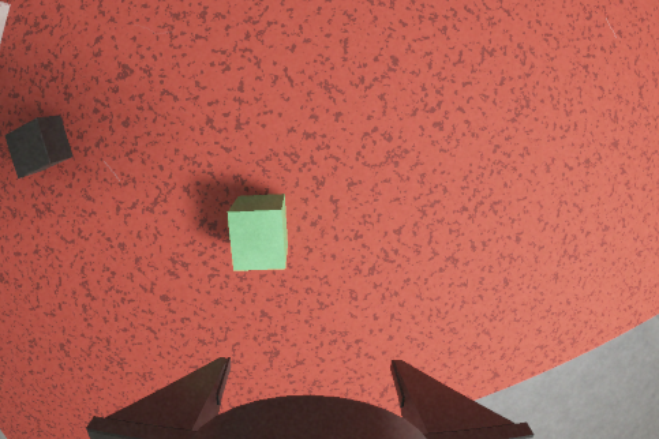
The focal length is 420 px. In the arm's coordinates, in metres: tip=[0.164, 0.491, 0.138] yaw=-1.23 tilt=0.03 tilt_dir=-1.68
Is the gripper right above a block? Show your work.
Block: pixel (258, 232)
Going straight down, the gripper lands at: (306, 231)
Offset right in the image ≈ -0.029 m
Offset up in the image ≈ 0.012 m
Image right, in the arm's axes = (cos(yaw), sin(yaw)) = (cos(-1.23), sin(-1.23)) = (0.334, -0.942)
Image up, in the arm's axes = (-sin(yaw), cos(yaw)) = (0.942, 0.334)
Move = offset right × image right + offset up × image up = -0.029 × (0.334, -0.942) + 0.012 × (0.942, 0.334) = (0.002, 0.031) m
Goal = tip + move = (0.164, 0.491) + (0.002, 0.031) = (0.166, 0.522) m
Length of the move = √(0.002² + 0.031²) = 0.031 m
Lined up (within 0.02 m)? 0.031 ≥ 0.02, so no
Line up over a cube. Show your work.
Cube: pixel (38, 145)
Going straight down, the gripper lands at: (306, 231)
Offset right in the image ≈ -0.176 m
Offset up in the image ≈ 0.066 m
Image right, in the arm's axes = (cos(yaw), sin(yaw)) = (cos(-1.23), sin(-1.23)) = (0.334, -0.942)
Image up, in the arm's axes = (-sin(yaw), cos(yaw)) = (0.942, 0.334)
Move = offset right × image right + offset up × image up = -0.176 × (0.334, -0.942) + 0.066 × (0.942, 0.334) = (0.003, 0.188) m
Goal = tip + move = (0.164, 0.491) + (0.003, 0.188) = (0.167, 0.679) m
Length of the move = √(0.003² + 0.188²) = 0.188 m
Lined up to begin with (within 0.02 m)? 0.188 ≥ 0.02, so no
